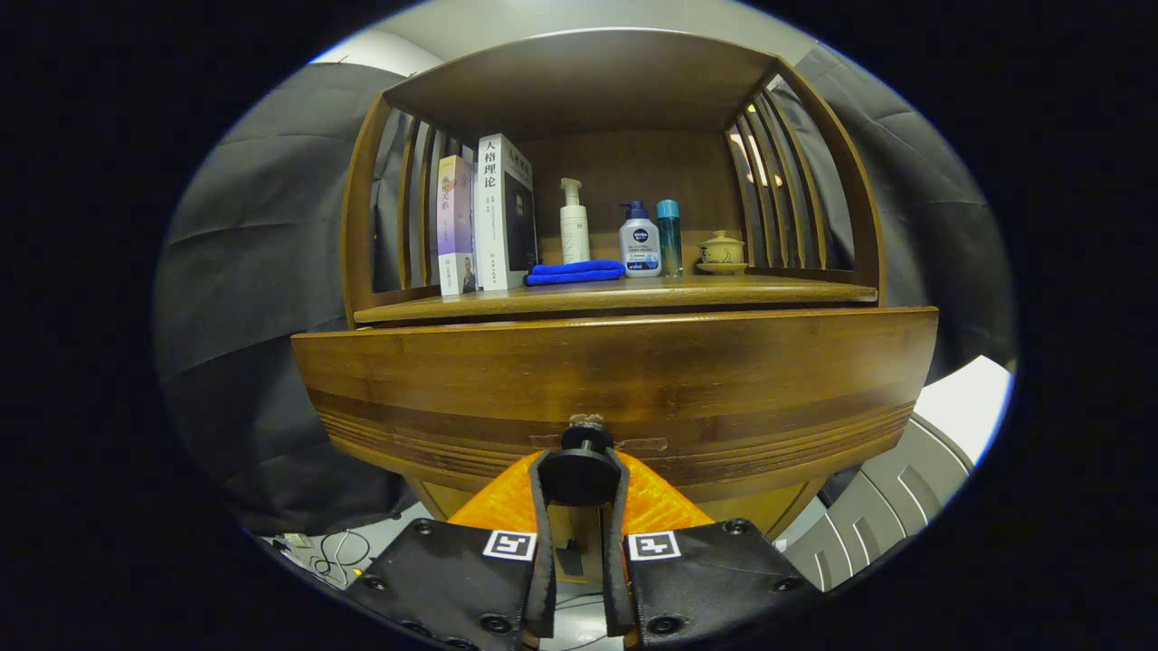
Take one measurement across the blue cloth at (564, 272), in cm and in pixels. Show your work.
Real size ≈ 13.4 cm
Edges: (526, 276), (624, 268)
Size in the image = √((624 - 526)² + (276 - 268)²) = 98 px
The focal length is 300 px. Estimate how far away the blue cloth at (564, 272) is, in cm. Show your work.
Depth = focal length · real size / size in the image = 300 · 13.4 / 98 = 41.0 cm
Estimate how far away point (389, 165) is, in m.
0.680
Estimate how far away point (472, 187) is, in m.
0.365
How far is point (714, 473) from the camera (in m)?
0.164
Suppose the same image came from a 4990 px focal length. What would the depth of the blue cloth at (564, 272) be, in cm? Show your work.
Depth = focal length · real size / size in the image = 4990 · 13.4 / 98 = 682.3 cm
